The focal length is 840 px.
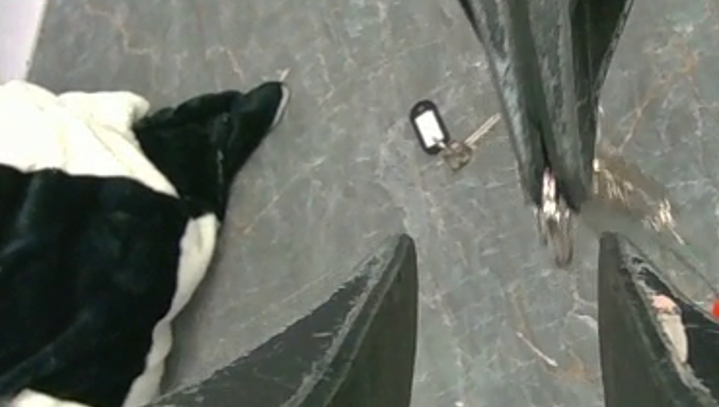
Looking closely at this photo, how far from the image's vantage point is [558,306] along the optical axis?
50.8cm

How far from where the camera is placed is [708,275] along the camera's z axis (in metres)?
0.460

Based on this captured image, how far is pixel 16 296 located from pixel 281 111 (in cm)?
24.0

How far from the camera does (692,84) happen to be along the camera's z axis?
506 mm

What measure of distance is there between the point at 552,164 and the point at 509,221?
15.47 inches

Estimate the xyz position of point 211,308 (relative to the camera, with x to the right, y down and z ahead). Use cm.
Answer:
(-10.5, 7.7, 66.5)

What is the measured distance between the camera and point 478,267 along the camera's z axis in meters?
0.548

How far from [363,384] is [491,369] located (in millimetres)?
438

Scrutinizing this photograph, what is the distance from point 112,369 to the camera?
58.1 cm

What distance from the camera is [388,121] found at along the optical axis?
636 mm

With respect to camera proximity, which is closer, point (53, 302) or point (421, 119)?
point (53, 302)

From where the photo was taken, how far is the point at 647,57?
531 millimetres

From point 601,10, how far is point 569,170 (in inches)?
1.91

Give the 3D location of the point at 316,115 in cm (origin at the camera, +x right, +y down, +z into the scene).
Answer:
(-3.0, -7.0, 68.0)

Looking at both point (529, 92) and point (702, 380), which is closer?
point (702, 380)

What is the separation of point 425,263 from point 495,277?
0.055 meters

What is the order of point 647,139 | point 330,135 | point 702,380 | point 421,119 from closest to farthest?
point 702,380, point 647,139, point 421,119, point 330,135

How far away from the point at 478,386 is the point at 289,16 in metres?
0.378

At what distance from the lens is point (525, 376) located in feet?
1.653

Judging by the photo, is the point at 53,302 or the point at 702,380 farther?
the point at 53,302

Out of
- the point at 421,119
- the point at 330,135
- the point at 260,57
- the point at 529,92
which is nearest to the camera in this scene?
the point at 529,92

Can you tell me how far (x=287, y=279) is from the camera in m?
0.635

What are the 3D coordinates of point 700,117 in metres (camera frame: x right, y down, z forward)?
(0.213, -0.053, 0.496)
